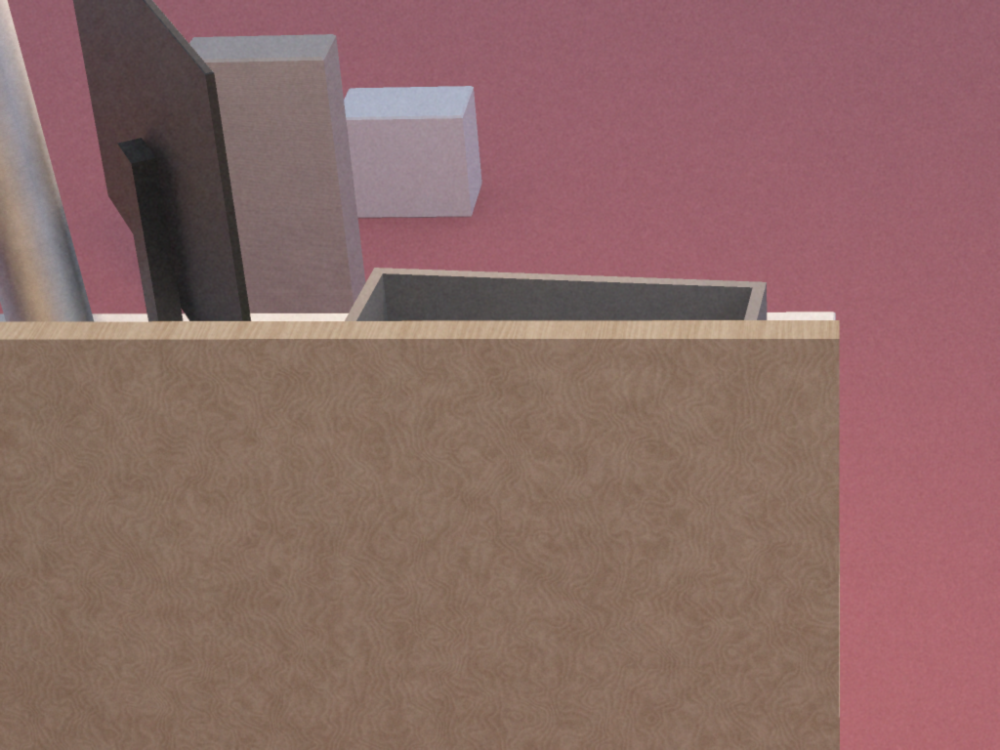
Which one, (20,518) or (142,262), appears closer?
(20,518)

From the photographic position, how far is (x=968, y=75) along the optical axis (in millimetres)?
4565

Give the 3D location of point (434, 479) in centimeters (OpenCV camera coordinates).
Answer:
(-3.7, 5.9, 128.4)

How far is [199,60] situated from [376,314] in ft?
1.42

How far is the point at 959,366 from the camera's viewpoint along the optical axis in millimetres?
3593

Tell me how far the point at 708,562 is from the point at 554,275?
101.6 centimetres

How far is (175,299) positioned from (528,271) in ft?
5.70

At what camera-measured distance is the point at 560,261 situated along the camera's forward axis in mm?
4006

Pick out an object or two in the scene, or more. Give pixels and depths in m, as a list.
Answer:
- monitor (164, 159): 2.182 m

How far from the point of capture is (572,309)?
2.29m

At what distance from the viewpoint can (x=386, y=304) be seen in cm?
233.1

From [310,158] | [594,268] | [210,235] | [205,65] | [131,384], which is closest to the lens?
[131,384]

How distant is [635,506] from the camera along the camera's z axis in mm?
1275

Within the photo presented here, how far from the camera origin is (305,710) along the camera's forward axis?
4.536 ft

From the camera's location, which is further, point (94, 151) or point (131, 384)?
point (94, 151)

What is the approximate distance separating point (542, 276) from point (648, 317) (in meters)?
0.11

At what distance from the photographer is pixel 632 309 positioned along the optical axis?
2270 mm

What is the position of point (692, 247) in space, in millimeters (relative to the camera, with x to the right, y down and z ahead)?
(339, -224, 4013)
